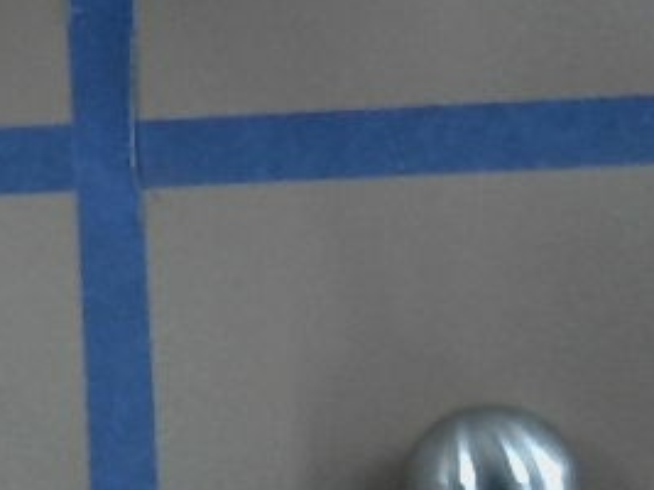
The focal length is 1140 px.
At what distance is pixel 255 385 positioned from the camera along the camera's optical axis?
0.165 m

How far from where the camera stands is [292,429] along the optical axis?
164mm

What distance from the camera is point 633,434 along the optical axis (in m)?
0.160

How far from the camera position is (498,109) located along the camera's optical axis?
0.538 ft

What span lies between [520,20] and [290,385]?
2.44 inches

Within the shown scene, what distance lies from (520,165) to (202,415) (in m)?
0.058

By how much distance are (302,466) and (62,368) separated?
38 mm

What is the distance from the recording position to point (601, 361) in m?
0.161

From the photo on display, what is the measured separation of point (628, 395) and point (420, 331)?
0.031 m

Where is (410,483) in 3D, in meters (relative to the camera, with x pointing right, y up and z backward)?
(0.012, -0.033, -0.157)

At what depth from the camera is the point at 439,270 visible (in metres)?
0.163

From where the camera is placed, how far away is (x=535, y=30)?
164mm

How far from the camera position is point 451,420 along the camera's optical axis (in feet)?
0.502

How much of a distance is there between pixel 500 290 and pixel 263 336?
35mm

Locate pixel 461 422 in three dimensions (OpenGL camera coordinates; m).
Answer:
(0.018, -0.024, -0.152)

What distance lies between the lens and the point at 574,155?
163 millimetres

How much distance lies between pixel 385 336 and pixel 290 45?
4.4 centimetres

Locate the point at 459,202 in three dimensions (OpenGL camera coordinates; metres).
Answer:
(0.019, 0.006, -0.164)
